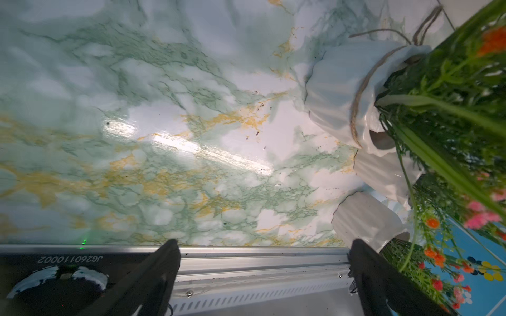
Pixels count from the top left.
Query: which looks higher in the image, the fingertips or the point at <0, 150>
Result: The point at <0, 150>
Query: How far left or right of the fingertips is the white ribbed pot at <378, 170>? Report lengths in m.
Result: Right by 0.163m
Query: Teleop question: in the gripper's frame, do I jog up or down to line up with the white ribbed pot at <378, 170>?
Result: Down
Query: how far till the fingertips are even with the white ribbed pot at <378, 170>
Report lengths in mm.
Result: 144mm
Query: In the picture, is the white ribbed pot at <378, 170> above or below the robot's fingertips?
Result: Above
